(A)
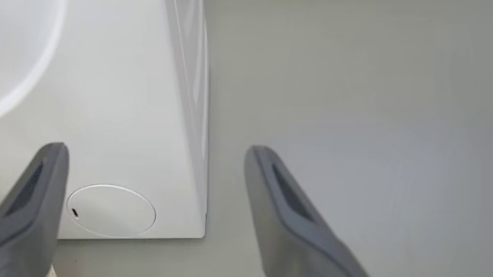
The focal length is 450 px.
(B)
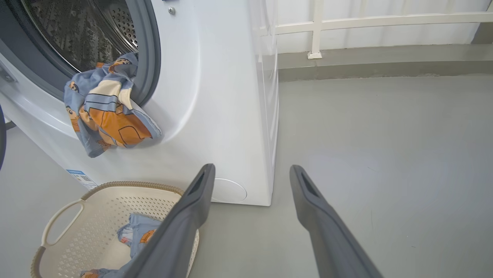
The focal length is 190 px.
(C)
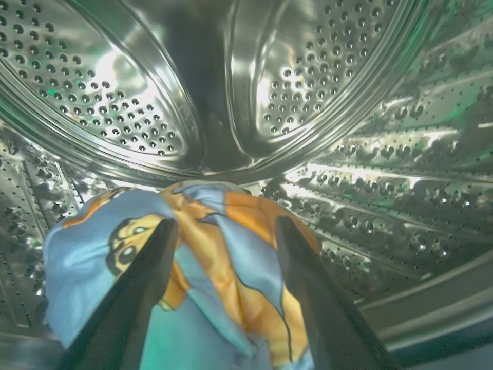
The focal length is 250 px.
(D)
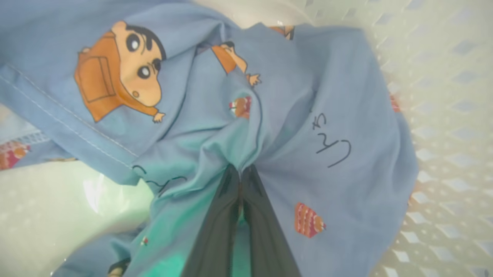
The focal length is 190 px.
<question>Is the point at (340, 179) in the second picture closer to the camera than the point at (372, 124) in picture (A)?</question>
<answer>Yes</answer>
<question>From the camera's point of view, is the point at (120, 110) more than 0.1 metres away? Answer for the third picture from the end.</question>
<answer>Yes</answer>
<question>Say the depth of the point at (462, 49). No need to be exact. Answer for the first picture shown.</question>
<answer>0.84 metres</answer>
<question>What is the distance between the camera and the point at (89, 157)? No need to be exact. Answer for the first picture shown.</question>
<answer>0.46 metres</answer>
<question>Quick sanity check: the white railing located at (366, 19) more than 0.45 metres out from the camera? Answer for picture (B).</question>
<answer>Yes</answer>
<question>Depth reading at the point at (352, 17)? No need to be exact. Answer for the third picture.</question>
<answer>0.26 metres</answer>
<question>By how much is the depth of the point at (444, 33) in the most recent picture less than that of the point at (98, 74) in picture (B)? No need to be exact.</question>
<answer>0.18 metres</answer>
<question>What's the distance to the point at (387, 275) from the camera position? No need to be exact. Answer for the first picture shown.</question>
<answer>0.56 metres</answer>
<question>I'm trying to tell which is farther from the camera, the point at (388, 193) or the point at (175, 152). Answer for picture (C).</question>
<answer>The point at (175, 152)</answer>
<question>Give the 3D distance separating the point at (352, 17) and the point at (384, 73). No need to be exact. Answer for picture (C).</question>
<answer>0.07 metres</answer>
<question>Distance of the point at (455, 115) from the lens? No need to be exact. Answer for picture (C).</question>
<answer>0.22 metres</answer>
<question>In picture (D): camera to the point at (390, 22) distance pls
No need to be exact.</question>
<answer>0.15 metres</answer>
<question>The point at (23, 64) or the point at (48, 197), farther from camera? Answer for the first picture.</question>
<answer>The point at (23, 64)</answer>
